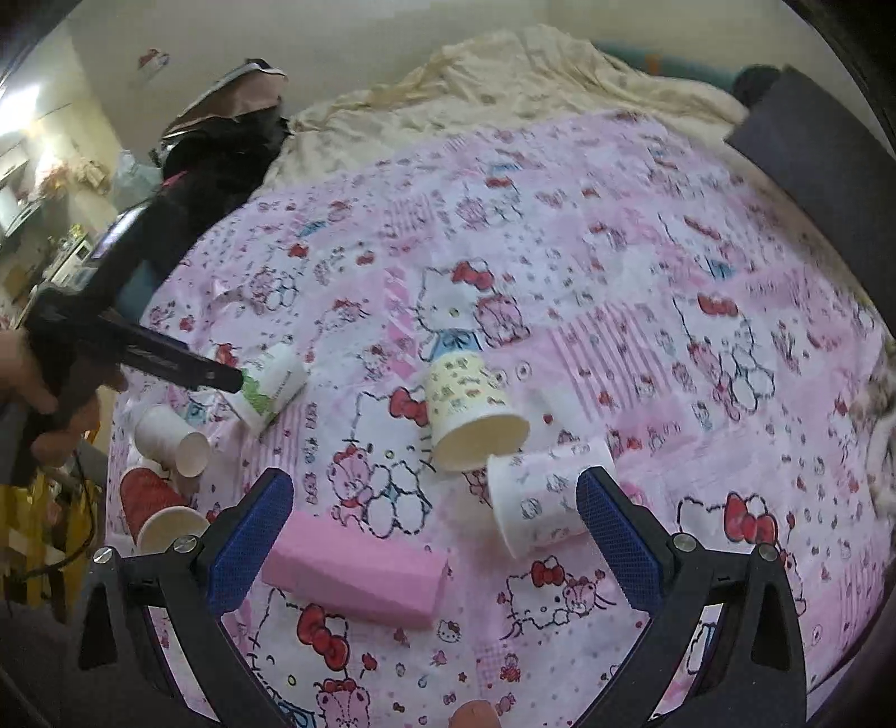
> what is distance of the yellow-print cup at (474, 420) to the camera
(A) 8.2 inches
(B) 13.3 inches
A
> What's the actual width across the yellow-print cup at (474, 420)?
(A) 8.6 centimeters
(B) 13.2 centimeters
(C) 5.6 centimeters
C
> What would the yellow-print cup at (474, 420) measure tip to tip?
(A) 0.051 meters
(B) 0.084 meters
B
